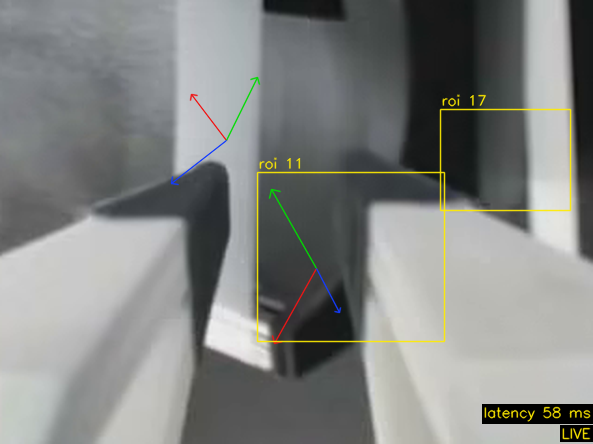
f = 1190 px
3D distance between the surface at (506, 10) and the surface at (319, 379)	12.1 cm
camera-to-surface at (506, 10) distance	19.7 cm
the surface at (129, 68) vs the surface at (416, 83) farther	the surface at (129, 68)
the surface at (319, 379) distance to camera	28.9 cm
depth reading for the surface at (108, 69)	29.5 cm
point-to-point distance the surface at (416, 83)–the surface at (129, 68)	12.2 cm
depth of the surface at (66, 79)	30.9 cm
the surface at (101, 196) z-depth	31.7 cm
